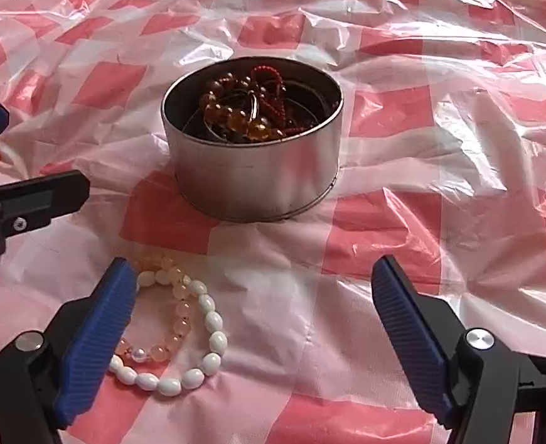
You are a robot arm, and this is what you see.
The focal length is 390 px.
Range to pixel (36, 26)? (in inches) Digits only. 14.0
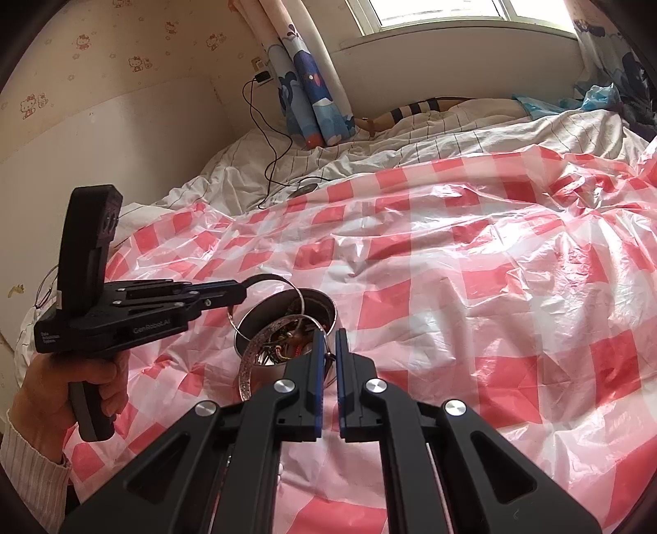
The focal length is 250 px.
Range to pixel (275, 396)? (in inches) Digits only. 2.9
